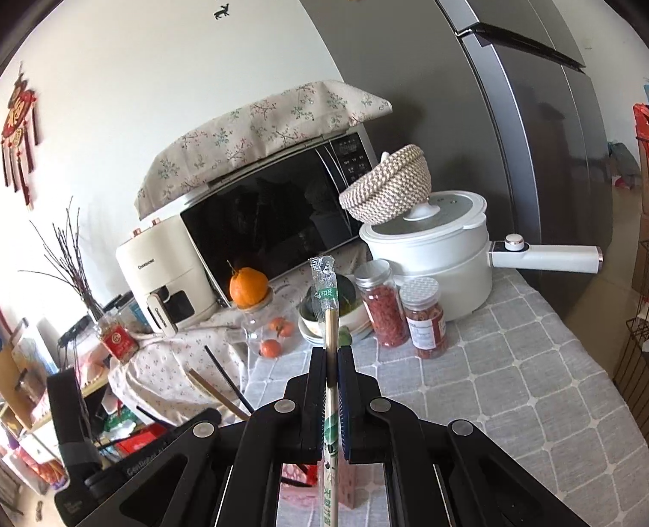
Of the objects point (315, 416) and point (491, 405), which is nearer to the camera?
point (315, 416)

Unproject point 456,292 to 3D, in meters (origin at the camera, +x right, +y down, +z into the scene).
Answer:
(0.208, 0.042, 0.376)

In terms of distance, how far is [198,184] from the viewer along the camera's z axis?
46.8 centimetres

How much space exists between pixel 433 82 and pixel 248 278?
58.7cm

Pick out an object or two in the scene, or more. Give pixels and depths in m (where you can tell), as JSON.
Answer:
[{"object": "pink holder", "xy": [306, 477]}, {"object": "white electric pot", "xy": [430, 259], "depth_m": 0.360}]

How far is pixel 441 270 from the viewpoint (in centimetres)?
36.5

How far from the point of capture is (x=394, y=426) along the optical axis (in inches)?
2.36

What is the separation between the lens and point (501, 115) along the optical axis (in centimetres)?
35.5

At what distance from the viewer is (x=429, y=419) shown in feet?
0.906

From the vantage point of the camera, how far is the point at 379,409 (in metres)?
0.068

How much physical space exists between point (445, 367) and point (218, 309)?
0.565 meters

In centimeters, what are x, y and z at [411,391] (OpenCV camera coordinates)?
(12.3, 18.0, 33.0)

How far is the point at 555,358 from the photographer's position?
243 millimetres

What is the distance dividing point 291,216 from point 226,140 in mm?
224

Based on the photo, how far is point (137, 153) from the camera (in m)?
0.676

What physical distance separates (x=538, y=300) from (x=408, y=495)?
47.0 cm

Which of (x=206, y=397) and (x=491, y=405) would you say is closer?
(x=491, y=405)
